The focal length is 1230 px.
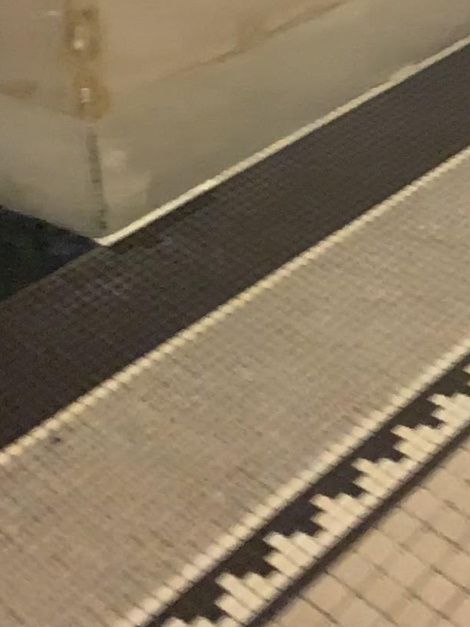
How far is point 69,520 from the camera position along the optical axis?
1.51 m

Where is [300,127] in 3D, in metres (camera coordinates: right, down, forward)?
(0.12, -0.34, 2.21)

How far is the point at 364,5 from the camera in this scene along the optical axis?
7.25 ft

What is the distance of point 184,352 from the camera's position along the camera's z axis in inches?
68.3

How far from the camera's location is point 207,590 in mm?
1424

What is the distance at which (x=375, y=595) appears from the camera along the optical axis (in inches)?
55.5

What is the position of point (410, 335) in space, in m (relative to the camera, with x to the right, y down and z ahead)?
(0.25, 0.03, 1.74)

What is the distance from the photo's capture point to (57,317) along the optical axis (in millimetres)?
1796

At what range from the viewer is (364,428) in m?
1.61

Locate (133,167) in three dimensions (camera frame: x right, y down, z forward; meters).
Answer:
(-0.16, -0.23, 1.95)

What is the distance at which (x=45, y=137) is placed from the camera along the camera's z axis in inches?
74.3

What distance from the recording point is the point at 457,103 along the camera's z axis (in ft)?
7.41
